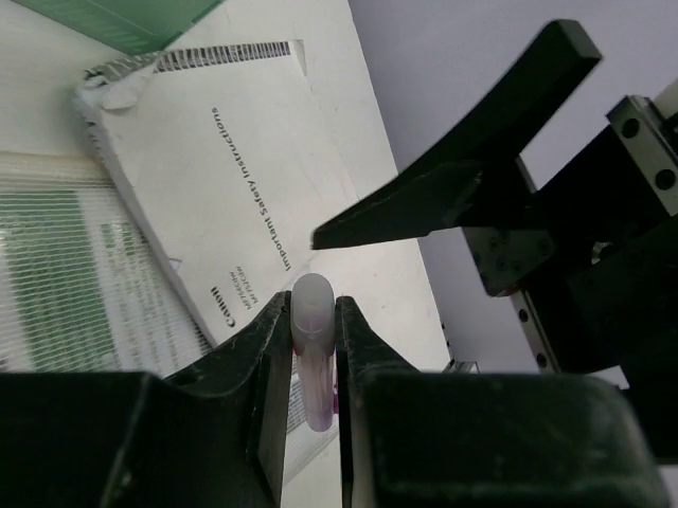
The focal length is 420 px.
Looking through the camera, the white Canon booklet @ 233,180 is about 30.0 cm away.
The nearer to the camera, of the pale purple translucent stick @ 314,349 and the spot at 55,205, is the pale purple translucent stick @ 314,349.
The camera is separated from the spot at 22,252 by 19.3 cm.
The photo places the spot at 426,433 at a depth of 3.1 cm.
From where the picture was taken, the spot at 304,181 is about 38.3 cm away.
Looking through the camera, the spot at 310,125 is about 41.7 cm away.
By my estimate, the spot at 658,79 is 48.3 cm from the camera.
In camera coordinates, the spot at 442,343 has a depth of 59.4 cm.
